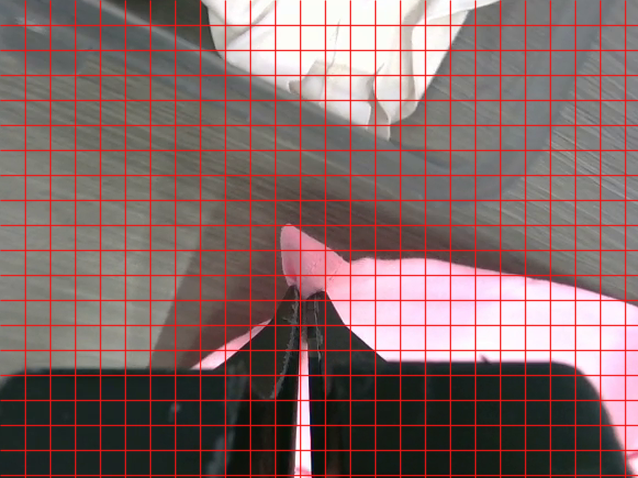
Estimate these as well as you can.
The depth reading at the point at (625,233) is 33.6 cm.
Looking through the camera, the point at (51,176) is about 20.4 cm away.
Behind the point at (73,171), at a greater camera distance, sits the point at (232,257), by 3.5 cm.
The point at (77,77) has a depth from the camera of 19.8 cm.
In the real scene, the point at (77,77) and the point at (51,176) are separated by 4.8 cm, point to point.
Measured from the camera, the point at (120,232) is 21.9 cm away.
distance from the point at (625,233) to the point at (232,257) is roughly 30.5 cm
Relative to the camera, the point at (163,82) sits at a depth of 21.0 cm.
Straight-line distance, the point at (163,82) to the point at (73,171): 6.1 cm.
